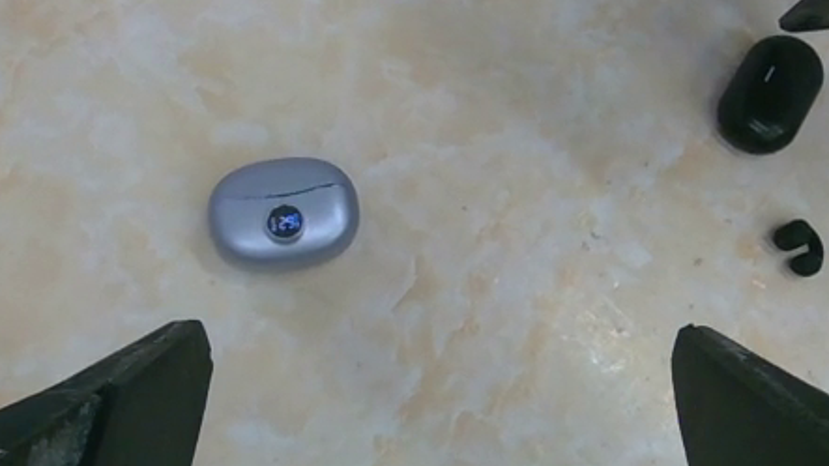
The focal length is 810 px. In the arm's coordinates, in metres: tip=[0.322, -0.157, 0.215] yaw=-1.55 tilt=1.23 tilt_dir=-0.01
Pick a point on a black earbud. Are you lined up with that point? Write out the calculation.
Black earbud: pixel (792, 234)
Going straight down, the gripper lands at: (400, 459)
Error right in the image ≈ 0.179 m
Error up in the image ≈ 0.101 m
Image right, in the arm's axes = (cos(yaw), sin(yaw)) = (cos(-1.55), sin(-1.55)) = (0.021, -1.000)
Image up, in the arm's axes = (-sin(yaw), cos(yaw)) = (1.000, 0.021)
Move = error right × image right + error up × image up = 0.179 × (0.021, -1.000) + 0.101 × (1.000, 0.021) = (0.105, -0.177) m
Goal = tip + move = (0.322, -0.157) + (0.105, -0.177) = (0.427, -0.334) m
Length of the move = √(0.105² + (-0.177)²) = 0.206 m
Lined up (within 0.02 m)? 0.206 ≥ 0.02, so no
